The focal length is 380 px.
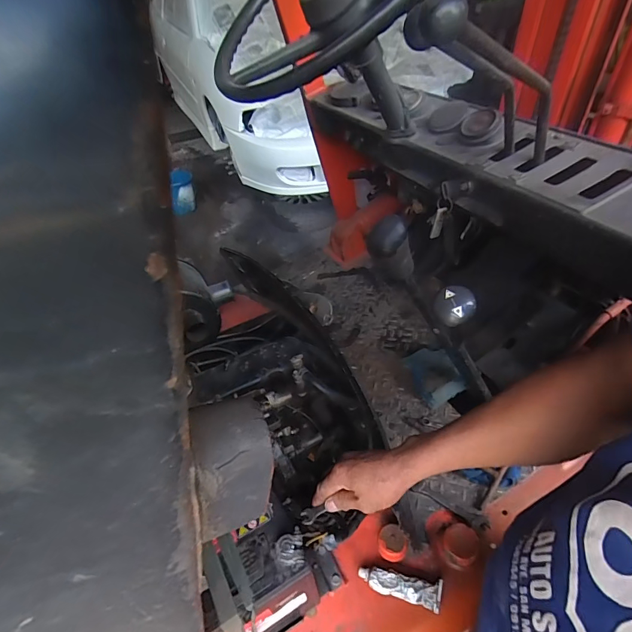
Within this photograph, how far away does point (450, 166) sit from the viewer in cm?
60.8

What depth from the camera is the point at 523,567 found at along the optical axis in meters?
0.295

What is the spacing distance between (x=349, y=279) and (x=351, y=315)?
139mm

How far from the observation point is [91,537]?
1.946 ft

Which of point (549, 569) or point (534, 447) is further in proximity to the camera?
point (534, 447)

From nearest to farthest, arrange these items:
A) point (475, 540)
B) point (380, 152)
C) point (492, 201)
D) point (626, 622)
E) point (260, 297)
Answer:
point (626, 622) → point (492, 201) → point (475, 540) → point (380, 152) → point (260, 297)

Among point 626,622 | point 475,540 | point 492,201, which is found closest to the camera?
point 626,622

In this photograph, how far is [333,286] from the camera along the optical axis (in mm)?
1130

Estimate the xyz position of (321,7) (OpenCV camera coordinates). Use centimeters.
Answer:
(0.7, -41.6, 50.6)

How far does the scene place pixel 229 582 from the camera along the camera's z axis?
459mm

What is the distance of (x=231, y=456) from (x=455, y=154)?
63.6 cm

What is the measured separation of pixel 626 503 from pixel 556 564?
0.081 meters

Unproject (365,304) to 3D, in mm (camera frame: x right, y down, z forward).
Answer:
(141, -31, 1056)

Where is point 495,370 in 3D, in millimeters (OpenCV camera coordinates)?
(398, 120, 833)

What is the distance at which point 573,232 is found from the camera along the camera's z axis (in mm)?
470

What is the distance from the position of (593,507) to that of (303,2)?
0.646m

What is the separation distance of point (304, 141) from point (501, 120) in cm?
130.3

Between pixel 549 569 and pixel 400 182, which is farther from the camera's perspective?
pixel 400 182

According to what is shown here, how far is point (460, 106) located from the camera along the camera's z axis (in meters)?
0.681

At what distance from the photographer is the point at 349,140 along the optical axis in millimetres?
826

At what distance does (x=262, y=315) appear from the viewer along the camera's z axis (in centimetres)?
111.7

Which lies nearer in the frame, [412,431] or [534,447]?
[534,447]

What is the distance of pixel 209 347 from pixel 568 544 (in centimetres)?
78.4
